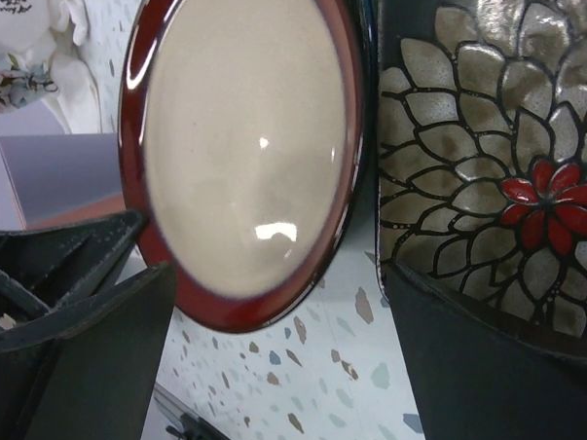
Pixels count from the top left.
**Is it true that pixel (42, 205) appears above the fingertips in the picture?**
yes

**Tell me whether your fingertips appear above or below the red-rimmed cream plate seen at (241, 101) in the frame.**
below

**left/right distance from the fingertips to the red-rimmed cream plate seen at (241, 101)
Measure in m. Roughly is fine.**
0.02 left

